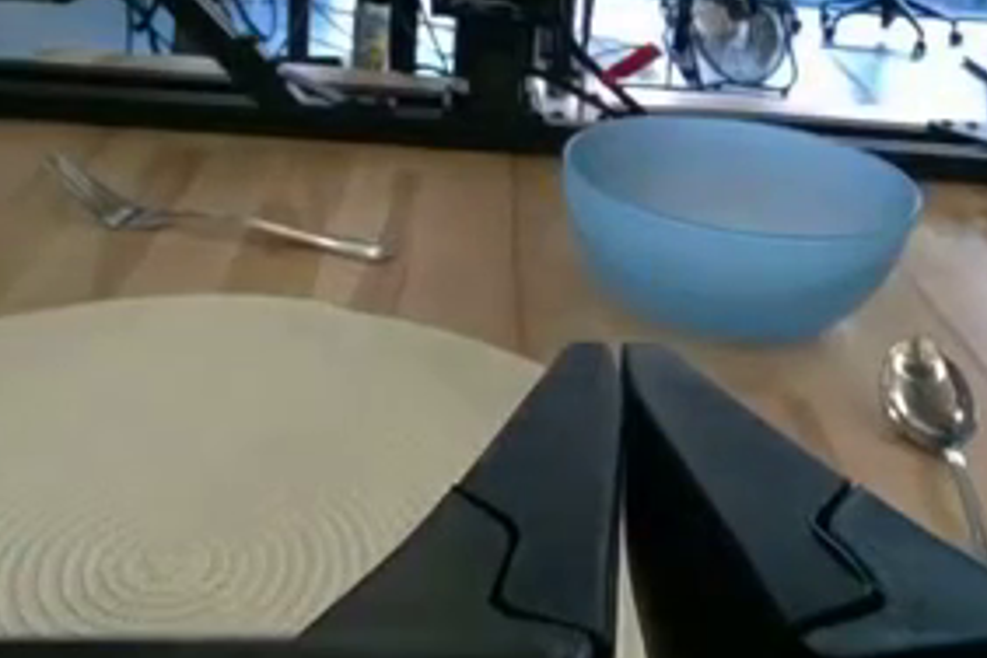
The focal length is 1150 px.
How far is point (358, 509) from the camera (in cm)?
38.5
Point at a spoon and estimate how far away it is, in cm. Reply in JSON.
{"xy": [925, 386], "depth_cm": 46.7}
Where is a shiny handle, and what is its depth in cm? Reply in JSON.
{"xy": [964, 474], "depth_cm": 43.6}
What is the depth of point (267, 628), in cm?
32.9
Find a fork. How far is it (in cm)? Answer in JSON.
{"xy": [113, 211], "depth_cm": 60.7}
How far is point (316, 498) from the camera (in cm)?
38.9
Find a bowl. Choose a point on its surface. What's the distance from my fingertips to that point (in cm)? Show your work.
Where the fingertips would meet: at (642, 406), depth ≈ 10.9 cm
Bowl: at (691, 183), depth ≈ 62.0 cm
Ahead = object depth − fingertip depth = 62.0 − 10.9 = 51.1 cm
Right of the fingertips ≈ 7.6 cm
Down from the fingertips ≈ -3.4 cm
Total distance = √(ahead² + right² + down²) = √(51.1² + 7.6² + (-3.4)²) = 51.8 cm
